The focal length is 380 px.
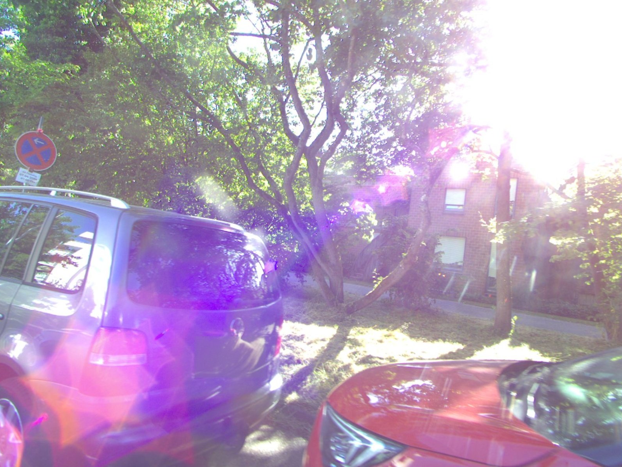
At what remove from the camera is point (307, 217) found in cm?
941

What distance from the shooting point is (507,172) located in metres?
8.88

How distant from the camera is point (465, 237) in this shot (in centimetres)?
1844

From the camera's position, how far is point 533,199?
17175 mm

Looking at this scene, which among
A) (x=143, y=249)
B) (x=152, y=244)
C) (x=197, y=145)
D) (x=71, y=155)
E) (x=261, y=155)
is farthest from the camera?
(x=261, y=155)

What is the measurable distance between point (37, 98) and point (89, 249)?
5718 mm

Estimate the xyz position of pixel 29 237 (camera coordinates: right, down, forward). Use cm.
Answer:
(-161, 2, 216)

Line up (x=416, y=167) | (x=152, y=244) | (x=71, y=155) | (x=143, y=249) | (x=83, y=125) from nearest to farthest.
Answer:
(x=143, y=249)
(x=152, y=244)
(x=83, y=125)
(x=71, y=155)
(x=416, y=167)

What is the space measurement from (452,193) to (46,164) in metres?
17.0

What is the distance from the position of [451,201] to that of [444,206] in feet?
1.13

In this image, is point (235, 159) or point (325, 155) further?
point (235, 159)

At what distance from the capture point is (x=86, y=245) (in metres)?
1.87

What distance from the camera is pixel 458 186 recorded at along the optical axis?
1873 cm

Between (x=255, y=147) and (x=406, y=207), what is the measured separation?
13671 mm

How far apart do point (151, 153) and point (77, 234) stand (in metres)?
6.85

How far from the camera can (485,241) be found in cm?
1795

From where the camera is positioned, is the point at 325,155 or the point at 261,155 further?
the point at 261,155

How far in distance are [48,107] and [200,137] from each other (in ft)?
8.83

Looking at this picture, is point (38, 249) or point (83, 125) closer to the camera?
point (38, 249)

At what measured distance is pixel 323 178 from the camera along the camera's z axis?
7365 millimetres

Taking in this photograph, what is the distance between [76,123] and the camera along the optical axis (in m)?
7.02

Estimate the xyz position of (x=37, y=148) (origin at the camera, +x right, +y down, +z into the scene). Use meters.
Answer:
(-4.41, -1.33, 6.12)

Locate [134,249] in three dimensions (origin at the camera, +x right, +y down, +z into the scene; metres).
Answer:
(-0.88, 0.08, 1.89)
